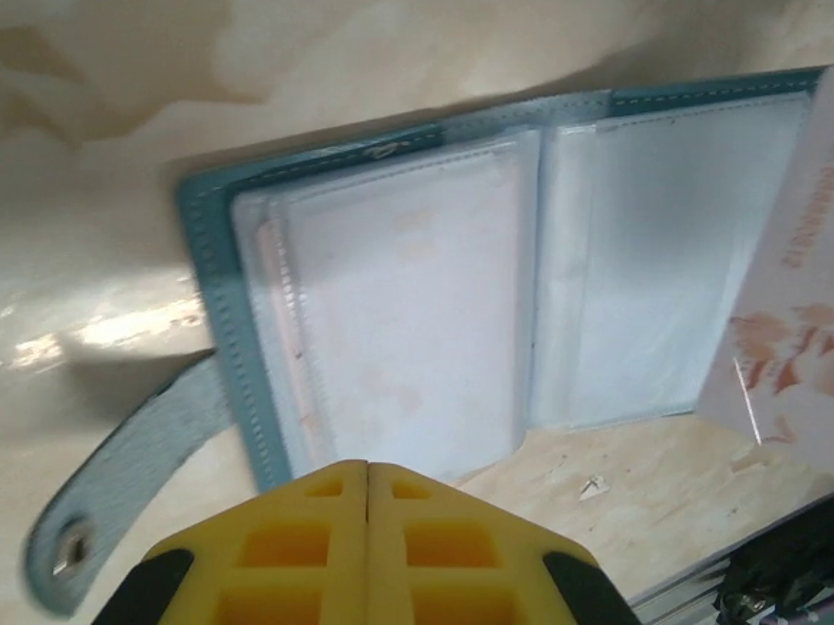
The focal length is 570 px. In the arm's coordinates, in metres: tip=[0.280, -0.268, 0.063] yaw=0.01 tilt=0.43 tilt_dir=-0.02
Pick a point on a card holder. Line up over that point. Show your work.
Card holder: at (391, 271)
Spot straight below the gripper: (292, 360)
Offset right in the image ≈ 0.023 m
Offset up in the image ≈ 0.019 m
Image right, in the arm's axes = (cos(yaw), sin(yaw)) = (cos(0.01), sin(0.01)) = (1.000, 0.010)
Image up, in the arm's axes = (-sin(yaw), cos(yaw)) = (-0.010, 1.000)
Move = offset right * image right + offset up * image up = 0.023 * (1.000, 0.010) + 0.019 * (-0.010, 1.000) = (0.023, 0.019) m
New position = tip + move = (0.280, -0.268) + (0.023, 0.019) = (0.303, -0.249) m
Length of the move = sqrt(0.023^2 + 0.019^2) = 0.030 m
Lined up before moving (within 0.02 m)? 0.030 >= 0.02, so no
